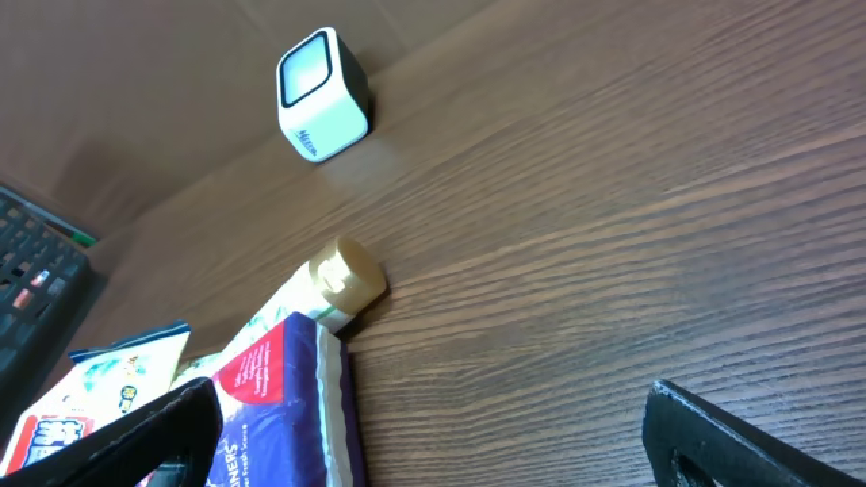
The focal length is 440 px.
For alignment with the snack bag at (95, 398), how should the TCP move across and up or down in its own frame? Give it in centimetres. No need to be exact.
24 centimetres to the left, 16 centimetres down
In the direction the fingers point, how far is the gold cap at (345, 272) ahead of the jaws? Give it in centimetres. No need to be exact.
17 centimetres
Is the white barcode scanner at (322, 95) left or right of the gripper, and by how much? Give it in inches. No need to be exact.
4 inches to the left
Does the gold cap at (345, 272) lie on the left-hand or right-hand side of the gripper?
left
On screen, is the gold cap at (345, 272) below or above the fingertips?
above
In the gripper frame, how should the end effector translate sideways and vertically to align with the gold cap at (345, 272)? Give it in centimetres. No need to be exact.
5 centimetres to the left, 6 centimetres down
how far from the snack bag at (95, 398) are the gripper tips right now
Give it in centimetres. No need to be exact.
33 centimetres
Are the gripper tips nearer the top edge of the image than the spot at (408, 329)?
no
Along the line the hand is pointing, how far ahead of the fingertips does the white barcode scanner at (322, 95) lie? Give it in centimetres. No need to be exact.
40 centimetres
